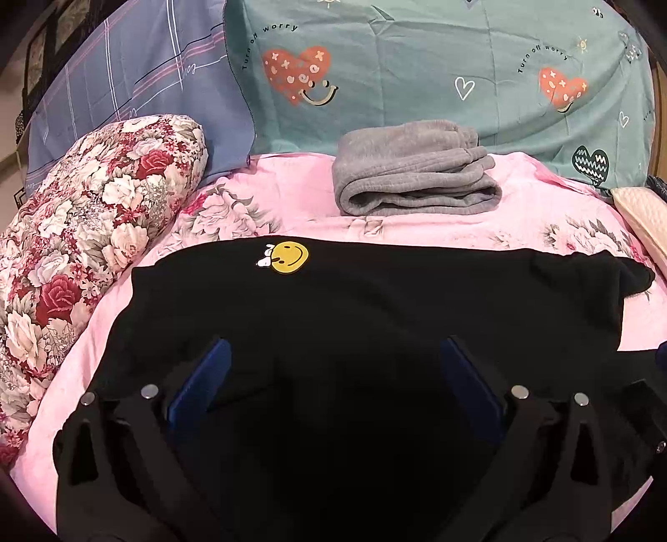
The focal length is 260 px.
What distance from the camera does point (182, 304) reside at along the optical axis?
211mm

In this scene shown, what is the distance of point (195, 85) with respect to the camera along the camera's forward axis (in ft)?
1.30

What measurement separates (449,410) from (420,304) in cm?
9.5

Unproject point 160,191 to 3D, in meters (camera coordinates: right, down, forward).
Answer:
(-0.285, -0.123, 0.341)

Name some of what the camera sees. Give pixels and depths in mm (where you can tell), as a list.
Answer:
- pink floral bedspread [417, 225]: 302 mm
- teal pillowcase [417, 63]: 350 mm
- black pants [375, 300]: 214 mm
- floral bolster [96, 217]

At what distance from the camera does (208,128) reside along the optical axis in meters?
0.44

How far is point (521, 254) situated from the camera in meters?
0.24

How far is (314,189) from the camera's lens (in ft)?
1.28

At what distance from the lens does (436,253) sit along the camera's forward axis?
0.26 metres

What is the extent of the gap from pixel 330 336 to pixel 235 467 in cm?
11.9

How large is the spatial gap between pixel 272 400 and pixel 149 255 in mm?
310

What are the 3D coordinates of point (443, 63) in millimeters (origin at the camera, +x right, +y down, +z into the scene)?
(208, -380, 338)

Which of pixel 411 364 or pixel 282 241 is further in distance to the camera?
pixel 282 241

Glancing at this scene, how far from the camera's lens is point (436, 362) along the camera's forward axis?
16.1 centimetres

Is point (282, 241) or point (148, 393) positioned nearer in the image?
point (148, 393)

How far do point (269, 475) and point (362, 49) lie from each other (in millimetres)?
589

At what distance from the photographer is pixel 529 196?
345 millimetres

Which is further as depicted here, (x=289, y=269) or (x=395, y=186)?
(x=395, y=186)
